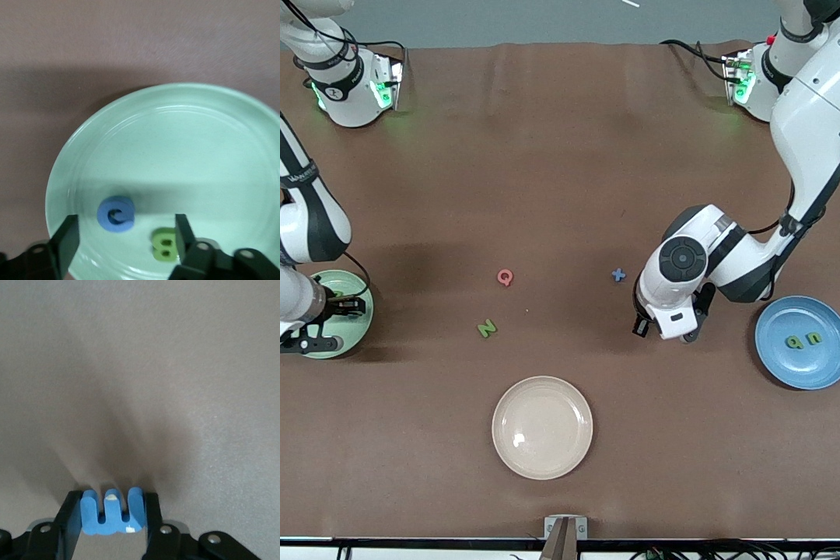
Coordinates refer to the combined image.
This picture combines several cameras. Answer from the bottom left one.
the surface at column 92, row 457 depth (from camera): 0.153 m.
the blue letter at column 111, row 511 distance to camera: 0.153 m.
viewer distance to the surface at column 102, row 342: 0.139 m.
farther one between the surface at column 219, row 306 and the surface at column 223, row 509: The surface at column 223, row 509.
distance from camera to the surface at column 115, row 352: 0.141 m.
